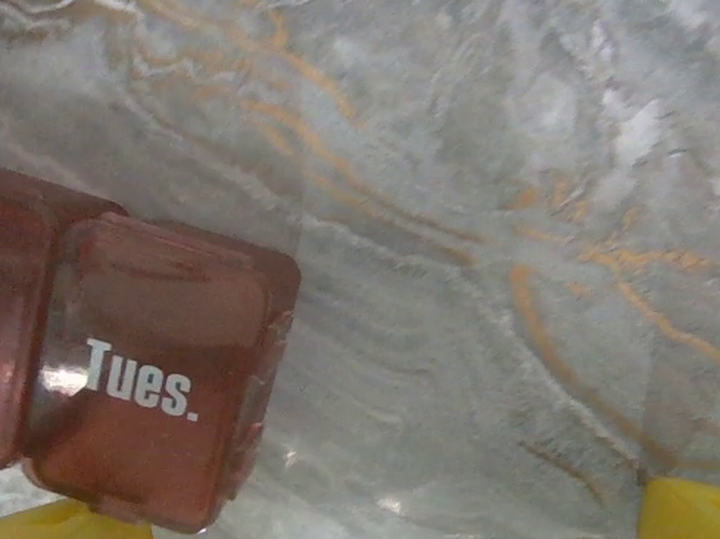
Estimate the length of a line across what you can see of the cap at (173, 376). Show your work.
Actual size ≈ 3.1 cm
Edges: (43, 345), (266, 399)
Size in pixels = √((266 − 43)² + (399 − 345)²) = 229 px
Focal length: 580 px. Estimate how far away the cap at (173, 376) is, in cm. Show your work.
Distance = focal length × actual size / size in pixels = 580 × 3.1 / 229 = 7.9 cm
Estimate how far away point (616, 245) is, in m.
0.090
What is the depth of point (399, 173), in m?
0.090
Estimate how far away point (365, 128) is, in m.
0.089
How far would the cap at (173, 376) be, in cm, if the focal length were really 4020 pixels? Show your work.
Distance = focal length × actual size / size in pixels = 4020 × 3.1 / 229 = 54.4 cm
